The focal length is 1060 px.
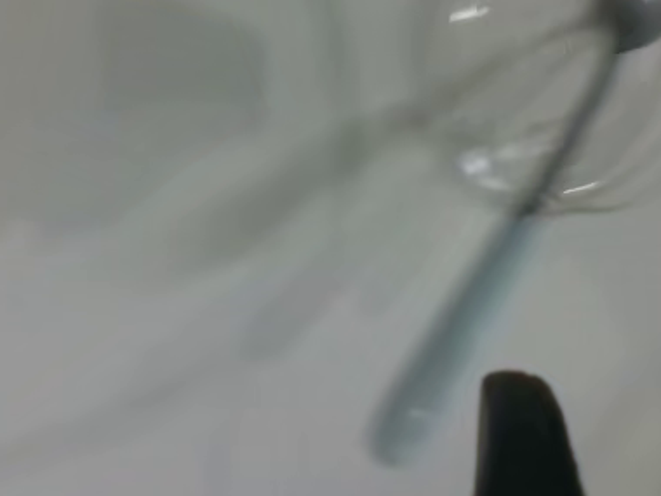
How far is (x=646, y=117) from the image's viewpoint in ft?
0.982

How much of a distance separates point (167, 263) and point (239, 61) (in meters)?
0.047

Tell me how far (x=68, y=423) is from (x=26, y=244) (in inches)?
1.81

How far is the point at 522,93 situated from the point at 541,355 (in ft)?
0.283

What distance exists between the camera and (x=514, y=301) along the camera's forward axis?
301 mm

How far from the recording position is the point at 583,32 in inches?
10.73

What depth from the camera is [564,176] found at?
292 mm

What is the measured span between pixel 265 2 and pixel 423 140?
0.192 ft

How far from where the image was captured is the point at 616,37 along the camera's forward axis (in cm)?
28.0

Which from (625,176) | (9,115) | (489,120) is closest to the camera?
(9,115)

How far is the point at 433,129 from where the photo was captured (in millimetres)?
261

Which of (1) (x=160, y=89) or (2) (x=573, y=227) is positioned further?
(2) (x=573, y=227)

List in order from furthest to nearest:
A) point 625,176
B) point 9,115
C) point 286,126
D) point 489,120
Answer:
point 625,176, point 489,120, point 286,126, point 9,115

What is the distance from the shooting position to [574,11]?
26.9 centimetres

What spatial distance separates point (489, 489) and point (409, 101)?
0.165 m

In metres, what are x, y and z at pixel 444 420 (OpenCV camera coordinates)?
(0.012, 0.018, 0.111)

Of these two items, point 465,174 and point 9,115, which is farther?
point 465,174

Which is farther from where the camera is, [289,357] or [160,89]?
[289,357]

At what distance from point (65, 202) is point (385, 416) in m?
0.115

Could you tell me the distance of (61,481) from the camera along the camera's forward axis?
9.67 inches

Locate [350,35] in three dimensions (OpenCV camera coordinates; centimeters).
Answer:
(0.4, -4.8, 23.7)

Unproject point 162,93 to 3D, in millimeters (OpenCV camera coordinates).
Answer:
(-34, -32, 219)

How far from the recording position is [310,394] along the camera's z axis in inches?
10.82
